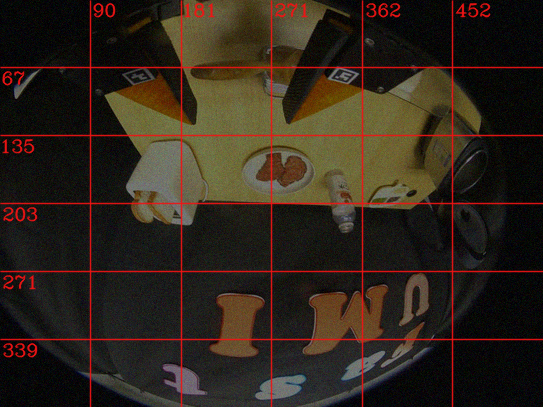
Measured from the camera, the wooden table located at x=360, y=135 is 37.4 centimeters away.
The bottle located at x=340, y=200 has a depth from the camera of 44.9 centimeters.
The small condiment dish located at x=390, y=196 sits 60.9 centimeters from the camera.
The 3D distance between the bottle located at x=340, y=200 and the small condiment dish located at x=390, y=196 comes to 33.4 centimeters.
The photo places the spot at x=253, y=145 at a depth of 41.3 centimeters.
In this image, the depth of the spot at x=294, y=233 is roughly 66.5 centimeters.
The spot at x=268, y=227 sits 66.4 centimeters from the camera.
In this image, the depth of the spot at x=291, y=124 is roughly 35.6 centimeters.
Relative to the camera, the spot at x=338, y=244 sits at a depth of 65.9 centimeters.
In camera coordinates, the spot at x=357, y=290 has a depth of 56.1 centimeters.
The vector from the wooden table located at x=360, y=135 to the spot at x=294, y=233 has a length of 44.0 centimeters.
